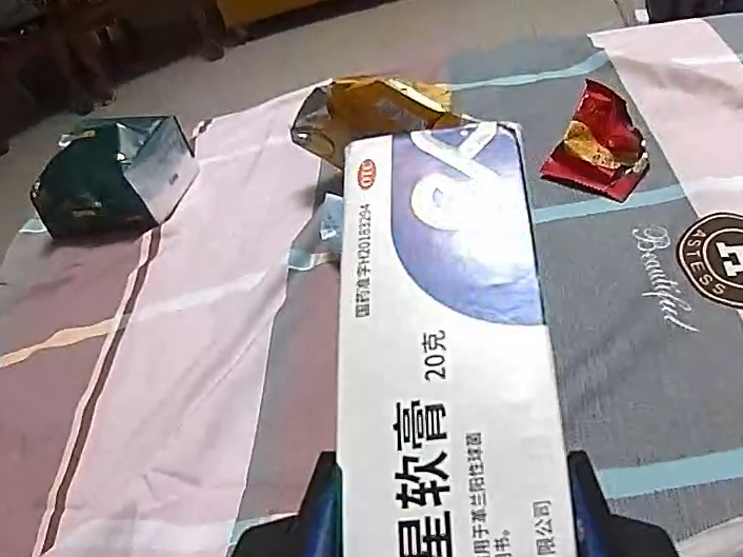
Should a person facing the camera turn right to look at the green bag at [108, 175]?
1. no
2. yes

2. yes

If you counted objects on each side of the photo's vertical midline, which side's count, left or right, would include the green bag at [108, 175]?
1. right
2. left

2. left

